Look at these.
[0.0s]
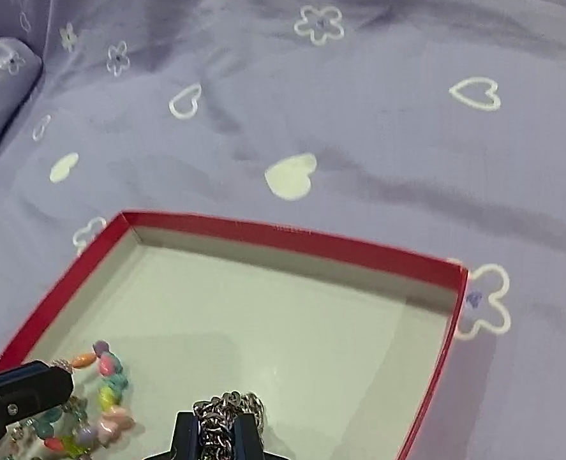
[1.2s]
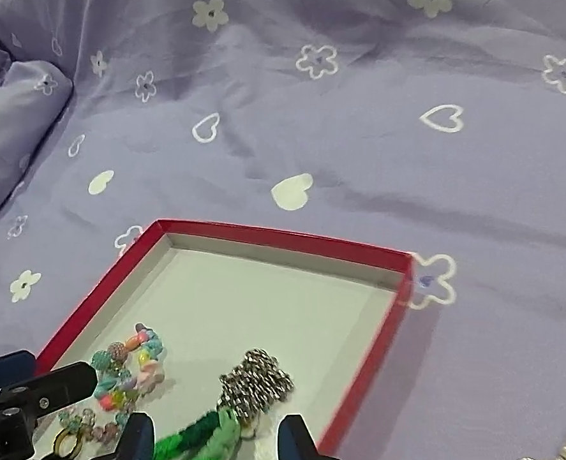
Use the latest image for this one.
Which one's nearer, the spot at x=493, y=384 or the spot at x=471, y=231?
The spot at x=493, y=384.
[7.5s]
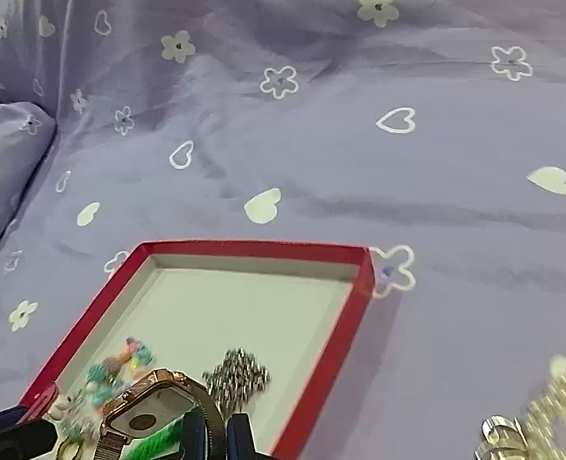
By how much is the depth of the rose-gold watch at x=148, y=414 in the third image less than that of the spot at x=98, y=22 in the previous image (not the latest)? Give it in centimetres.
36.2cm.
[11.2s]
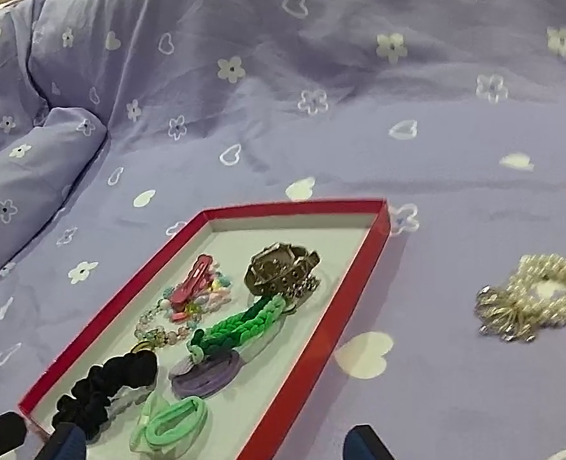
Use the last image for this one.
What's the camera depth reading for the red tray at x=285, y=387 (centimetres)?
18.7cm.
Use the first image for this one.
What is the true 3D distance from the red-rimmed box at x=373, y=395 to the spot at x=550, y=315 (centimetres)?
8.9cm.
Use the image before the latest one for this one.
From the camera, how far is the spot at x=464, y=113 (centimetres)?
30.6cm.
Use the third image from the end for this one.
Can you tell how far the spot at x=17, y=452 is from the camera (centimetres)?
9.9cm.
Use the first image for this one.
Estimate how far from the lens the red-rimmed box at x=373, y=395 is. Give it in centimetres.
14.2cm.
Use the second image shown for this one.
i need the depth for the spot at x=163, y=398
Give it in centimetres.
20.9cm.
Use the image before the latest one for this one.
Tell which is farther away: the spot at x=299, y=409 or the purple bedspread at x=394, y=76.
The purple bedspread at x=394, y=76.
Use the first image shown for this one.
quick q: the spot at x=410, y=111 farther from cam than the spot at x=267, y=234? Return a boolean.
True
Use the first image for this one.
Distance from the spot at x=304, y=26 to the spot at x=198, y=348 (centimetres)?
27.9cm.
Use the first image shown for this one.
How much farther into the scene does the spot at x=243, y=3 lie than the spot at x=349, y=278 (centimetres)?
14.6cm.
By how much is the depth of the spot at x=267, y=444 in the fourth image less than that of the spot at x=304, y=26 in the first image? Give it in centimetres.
14.0cm.
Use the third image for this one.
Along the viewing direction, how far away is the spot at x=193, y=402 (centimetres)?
12.3cm.
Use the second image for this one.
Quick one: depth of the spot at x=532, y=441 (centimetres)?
13.5cm.
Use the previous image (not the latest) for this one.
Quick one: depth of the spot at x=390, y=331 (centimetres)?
21.1cm.
